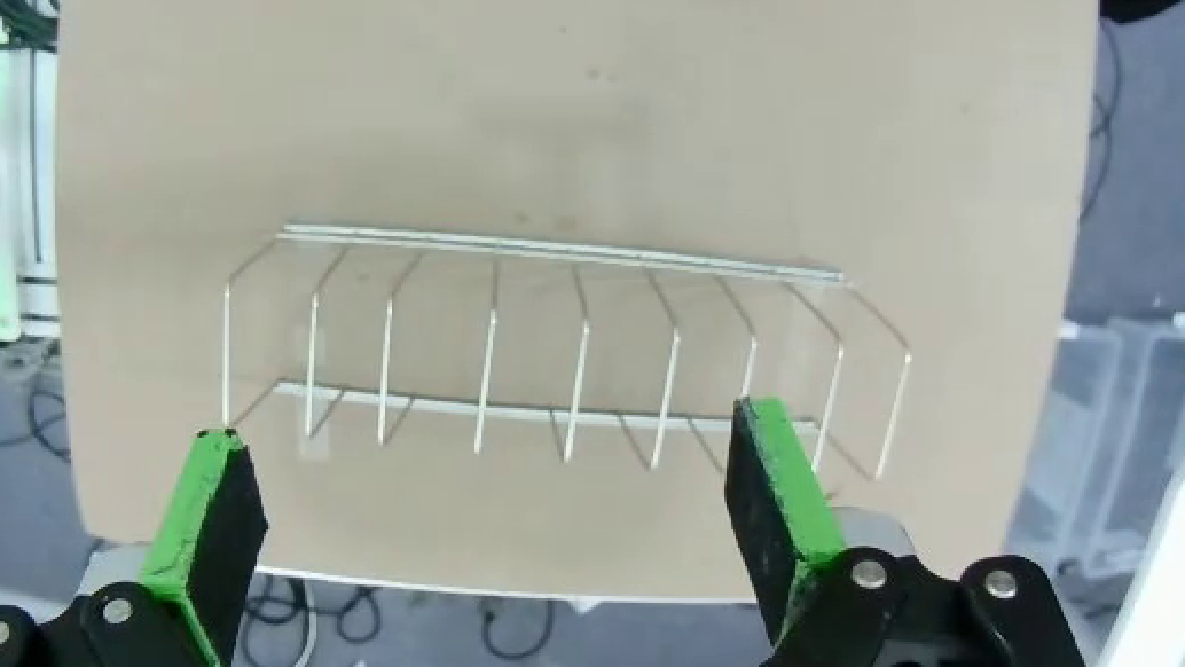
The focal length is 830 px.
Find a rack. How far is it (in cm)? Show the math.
Pixel: (397, 326)
Opposite edges: (557, 452), (573, 244)
Apparent span = √((573 - 557)² + (452 - 244)²) = 209 px
Real span ≈ 11.5 cm
Distance = focal length · real span / apparent span = 830 · 11.5 / 209 = 45.7 cm
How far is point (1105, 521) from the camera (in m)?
1.359
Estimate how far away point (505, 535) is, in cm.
45.5
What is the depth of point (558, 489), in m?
0.449
